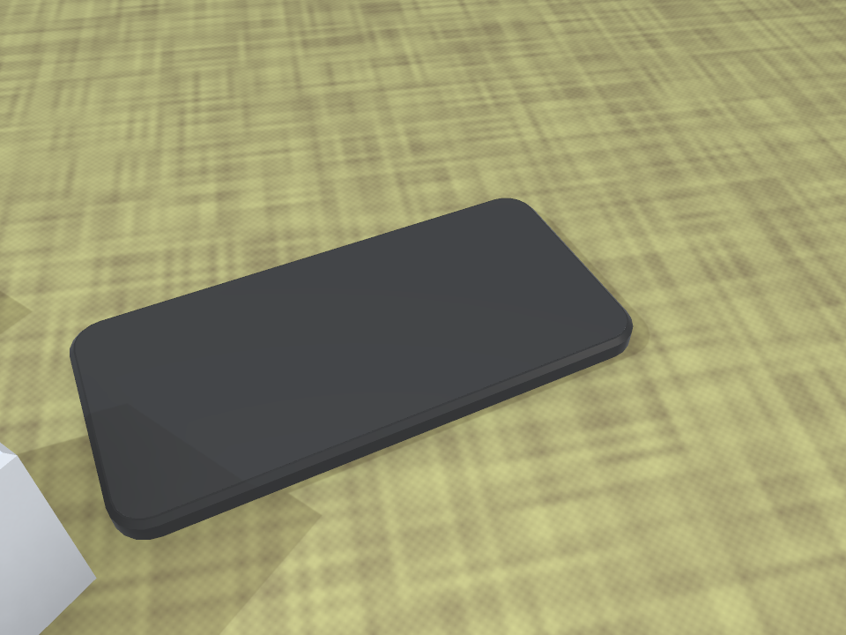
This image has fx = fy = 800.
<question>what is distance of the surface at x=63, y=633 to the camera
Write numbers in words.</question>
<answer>eighteen centimetres</answer>
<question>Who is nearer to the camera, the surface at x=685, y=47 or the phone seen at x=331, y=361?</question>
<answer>the phone seen at x=331, y=361</answer>
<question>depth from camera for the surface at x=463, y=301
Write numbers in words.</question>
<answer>twenty-four centimetres</answer>
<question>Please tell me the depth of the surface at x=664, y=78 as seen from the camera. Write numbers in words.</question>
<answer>thirty-four centimetres</answer>
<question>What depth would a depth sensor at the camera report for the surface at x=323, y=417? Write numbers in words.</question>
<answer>twenty-one centimetres</answer>
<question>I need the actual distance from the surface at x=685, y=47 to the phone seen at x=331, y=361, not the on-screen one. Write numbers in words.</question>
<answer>twenty-four centimetres</answer>
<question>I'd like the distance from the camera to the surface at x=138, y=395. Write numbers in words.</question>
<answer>twenty-one centimetres</answer>
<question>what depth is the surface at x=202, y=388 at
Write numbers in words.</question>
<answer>twenty-one centimetres</answer>
